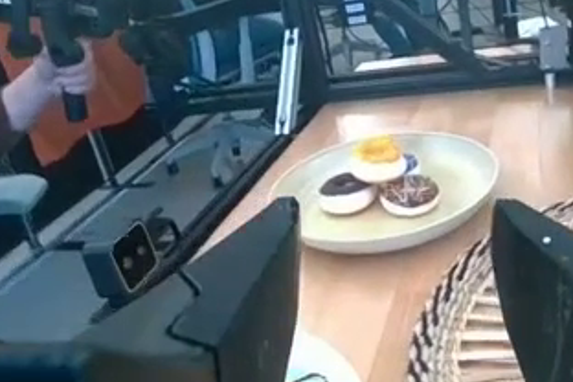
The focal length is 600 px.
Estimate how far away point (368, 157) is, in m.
0.501
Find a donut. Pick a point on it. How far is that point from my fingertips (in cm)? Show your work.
Where the fingertips would meet: pixel (385, 243), depth ~ 10.9 cm
Donut: pixel (344, 193), depth ~ 50.2 cm
Ahead = object depth - fingertip depth = 50.2 - 10.9 = 39.3 cm
Right of the fingertips ~ 0.4 cm
Down from the fingertips ~ 2.5 cm
Distance = sqrt(ahead**2 + right**2 + down**2) = sqrt(39.3**2 + 0.4**2 + 2.5**2) = 39.4 cm
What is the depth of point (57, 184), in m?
2.256
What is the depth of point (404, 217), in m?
0.478
